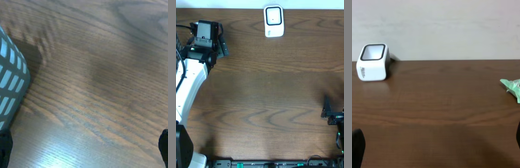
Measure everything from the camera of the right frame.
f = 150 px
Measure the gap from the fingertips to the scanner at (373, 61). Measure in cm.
41.0 centimetres

